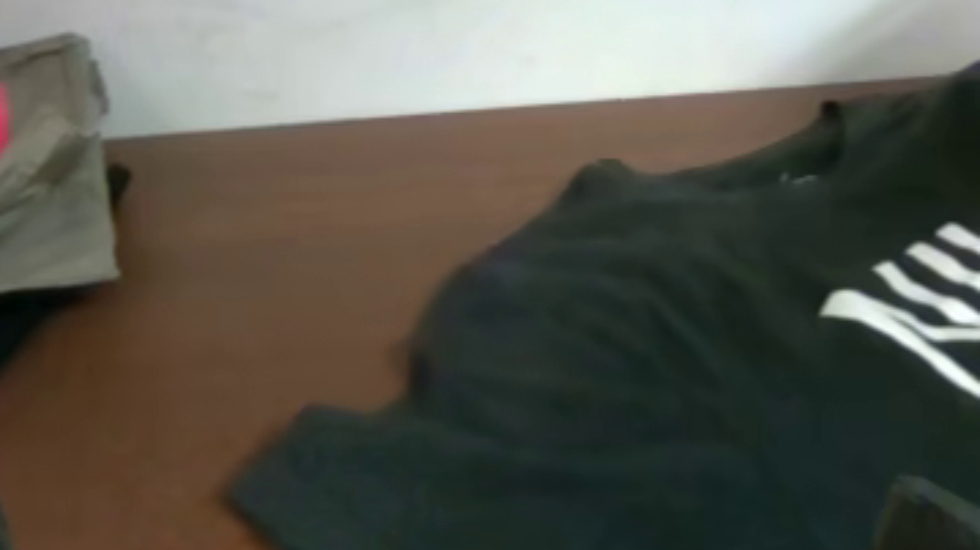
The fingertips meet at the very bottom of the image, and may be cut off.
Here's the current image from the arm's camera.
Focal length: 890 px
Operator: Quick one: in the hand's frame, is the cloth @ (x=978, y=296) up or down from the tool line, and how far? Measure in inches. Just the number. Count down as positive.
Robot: 5.9
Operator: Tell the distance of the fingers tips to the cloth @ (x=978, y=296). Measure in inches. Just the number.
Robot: 16.3
